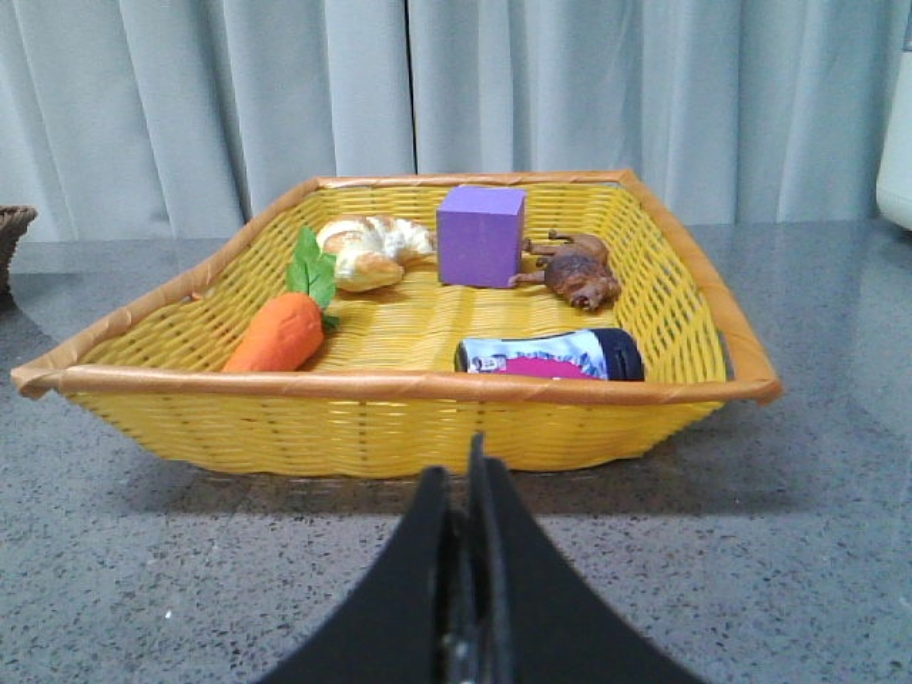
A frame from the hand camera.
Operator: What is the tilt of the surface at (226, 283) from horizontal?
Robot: 56°.
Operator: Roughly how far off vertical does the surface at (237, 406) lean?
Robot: 30°.
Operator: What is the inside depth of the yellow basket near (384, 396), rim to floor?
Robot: 0.069 m.
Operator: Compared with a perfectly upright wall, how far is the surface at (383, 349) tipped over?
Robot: 89°.
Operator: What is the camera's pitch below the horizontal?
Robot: 22°.
